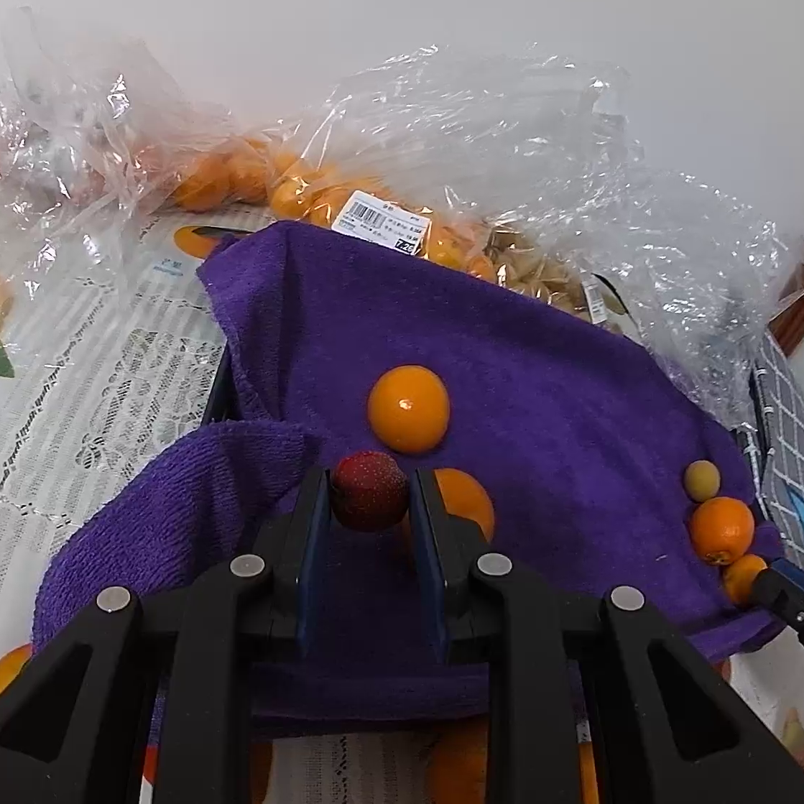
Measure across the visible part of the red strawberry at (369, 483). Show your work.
Real size ~ 2.2 cm
Opposite edges: (369, 450), (369, 531)
Size in pixels = 531 - 450 = 81 px
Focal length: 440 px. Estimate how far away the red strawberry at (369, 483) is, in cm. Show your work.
Depth = focal length * real size / size in pixels = 440 * 2.2 / 81 = 12.0 cm
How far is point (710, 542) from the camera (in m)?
0.18
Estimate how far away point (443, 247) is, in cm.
28.1
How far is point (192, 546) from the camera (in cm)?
9.4
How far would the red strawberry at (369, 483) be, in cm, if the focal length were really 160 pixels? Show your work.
Depth = focal length * real size / size in pixels = 160 * 2.2 / 81 = 4.3 cm
